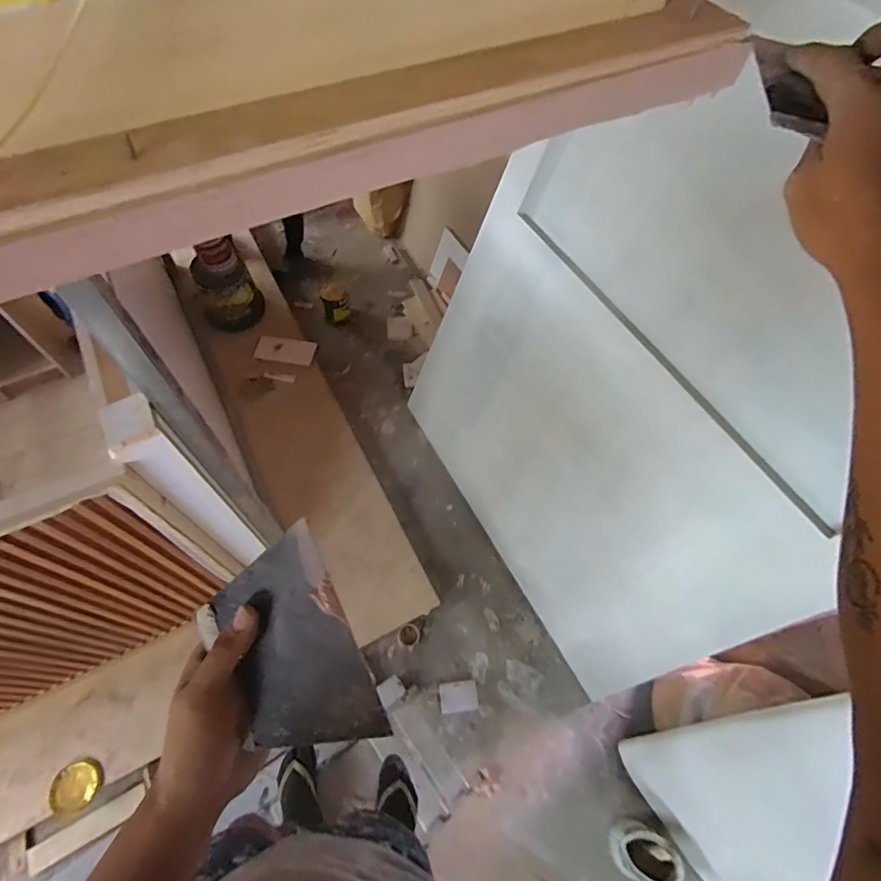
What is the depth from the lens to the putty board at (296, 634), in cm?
31.8
